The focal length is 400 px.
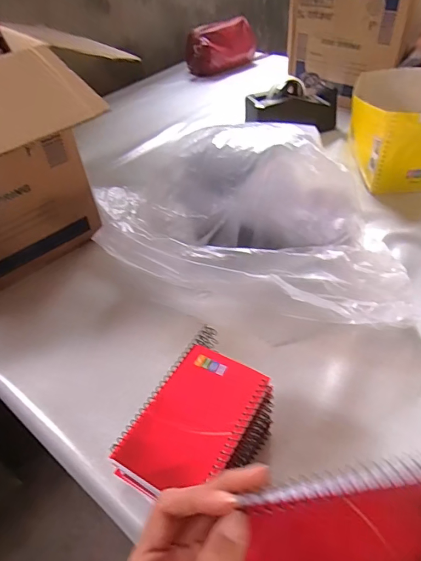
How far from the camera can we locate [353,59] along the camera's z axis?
0.908 meters

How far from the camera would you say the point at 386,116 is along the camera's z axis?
25.65 inches

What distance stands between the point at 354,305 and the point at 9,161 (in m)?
0.467

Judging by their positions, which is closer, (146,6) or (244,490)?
(244,490)

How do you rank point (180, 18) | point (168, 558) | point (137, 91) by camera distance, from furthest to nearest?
point (180, 18)
point (137, 91)
point (168, 558)

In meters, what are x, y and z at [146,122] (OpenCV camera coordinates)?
(-0.155, -0.381, 0.971)

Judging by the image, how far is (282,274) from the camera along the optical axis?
0.455 metres

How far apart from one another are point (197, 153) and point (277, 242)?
167mm

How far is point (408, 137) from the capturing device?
646 mm

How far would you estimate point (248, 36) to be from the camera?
1.212m

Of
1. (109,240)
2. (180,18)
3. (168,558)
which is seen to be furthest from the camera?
(180,18)

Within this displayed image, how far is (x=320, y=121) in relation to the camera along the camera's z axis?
2.896 feet

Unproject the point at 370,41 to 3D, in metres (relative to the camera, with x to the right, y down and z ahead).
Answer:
(0.344, -0.513, 0.863)

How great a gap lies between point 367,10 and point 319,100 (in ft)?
0.641

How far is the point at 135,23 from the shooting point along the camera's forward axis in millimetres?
1218

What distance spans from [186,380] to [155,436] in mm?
59

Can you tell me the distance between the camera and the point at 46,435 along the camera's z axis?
45.4cm

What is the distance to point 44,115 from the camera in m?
0.432

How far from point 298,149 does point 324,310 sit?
0.719 feet

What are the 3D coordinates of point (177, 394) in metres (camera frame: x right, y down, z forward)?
(-0.031, 0.105, 0.371)

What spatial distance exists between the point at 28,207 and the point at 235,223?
30.0 cm

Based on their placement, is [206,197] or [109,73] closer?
[206,197]

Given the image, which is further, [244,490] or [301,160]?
[301,160]
